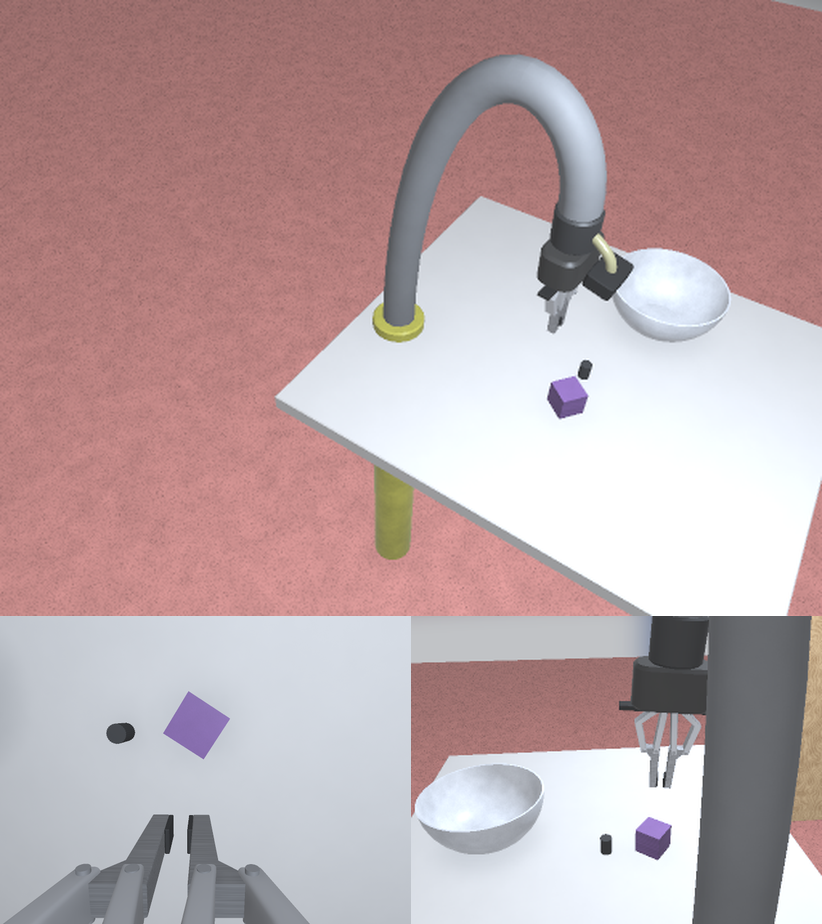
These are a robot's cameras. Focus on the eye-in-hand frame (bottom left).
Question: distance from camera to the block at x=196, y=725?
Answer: ~236 mm

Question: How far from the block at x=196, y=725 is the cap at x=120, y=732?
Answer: ~74 mm

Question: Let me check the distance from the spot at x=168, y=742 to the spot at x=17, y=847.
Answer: ~214 mm

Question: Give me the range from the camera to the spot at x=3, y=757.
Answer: ~294 mm

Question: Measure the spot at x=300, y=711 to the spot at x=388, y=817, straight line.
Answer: ~147 mm

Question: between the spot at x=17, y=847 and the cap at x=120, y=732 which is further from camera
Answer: the spot at x=17, y=847

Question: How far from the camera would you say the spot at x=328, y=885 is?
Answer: ~306 mm

